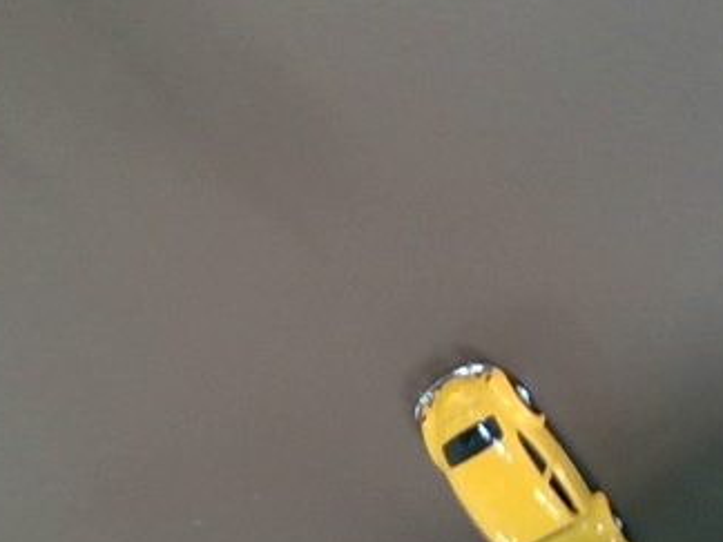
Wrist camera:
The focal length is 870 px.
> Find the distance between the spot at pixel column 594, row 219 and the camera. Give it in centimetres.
About 33.1 cm.
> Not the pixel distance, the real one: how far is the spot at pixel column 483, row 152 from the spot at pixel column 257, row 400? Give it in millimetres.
About 145 mm.
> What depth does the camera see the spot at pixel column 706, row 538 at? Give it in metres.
About 0.348 m.
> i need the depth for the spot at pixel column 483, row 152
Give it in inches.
About 13.2 in.
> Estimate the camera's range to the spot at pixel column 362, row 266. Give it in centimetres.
About 35.7 cm.
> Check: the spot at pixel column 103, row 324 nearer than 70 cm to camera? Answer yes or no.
Yes.
